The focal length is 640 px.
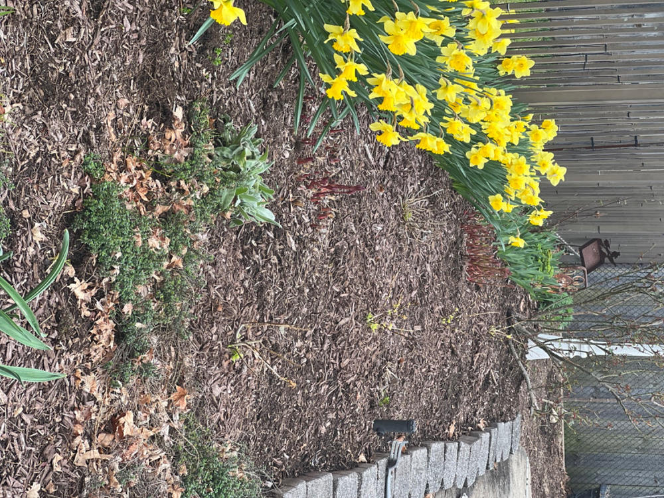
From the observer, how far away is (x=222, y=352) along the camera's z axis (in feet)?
8.20

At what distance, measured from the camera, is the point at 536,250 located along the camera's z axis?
514cm

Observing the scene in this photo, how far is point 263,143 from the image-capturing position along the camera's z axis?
2.75 metres

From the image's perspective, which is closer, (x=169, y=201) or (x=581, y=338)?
(x=169, y=201)

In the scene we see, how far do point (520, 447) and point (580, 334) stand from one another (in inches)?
56.6

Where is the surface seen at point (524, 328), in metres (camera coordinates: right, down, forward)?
(1.65, 0.68, 5.50)

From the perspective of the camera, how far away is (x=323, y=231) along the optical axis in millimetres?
3094

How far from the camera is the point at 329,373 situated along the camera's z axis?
308cm

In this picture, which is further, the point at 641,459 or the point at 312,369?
the point at 641,459

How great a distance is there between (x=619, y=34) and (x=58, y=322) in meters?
3.55

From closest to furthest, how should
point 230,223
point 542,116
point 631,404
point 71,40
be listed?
point 71,40, point 230,223, point 542,116, point 631,404

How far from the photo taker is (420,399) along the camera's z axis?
3859mm

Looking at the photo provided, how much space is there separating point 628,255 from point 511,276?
1.71 meters

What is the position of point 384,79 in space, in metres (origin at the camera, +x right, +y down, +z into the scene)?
(0.17, -0.54, 2.05)

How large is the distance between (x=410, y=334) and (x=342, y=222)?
3.10 ft

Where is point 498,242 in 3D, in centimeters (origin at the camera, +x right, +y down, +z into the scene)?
(120, -5, 461)

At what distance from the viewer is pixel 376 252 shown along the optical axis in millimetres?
3541

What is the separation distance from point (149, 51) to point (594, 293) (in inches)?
217

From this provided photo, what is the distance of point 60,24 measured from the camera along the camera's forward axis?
6.48 feet

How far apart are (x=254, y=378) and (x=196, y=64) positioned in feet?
4.15

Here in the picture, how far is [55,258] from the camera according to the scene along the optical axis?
6.42ft

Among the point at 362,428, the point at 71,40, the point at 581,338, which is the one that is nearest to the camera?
the point at 71,40

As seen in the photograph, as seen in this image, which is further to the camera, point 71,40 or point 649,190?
point 649,190
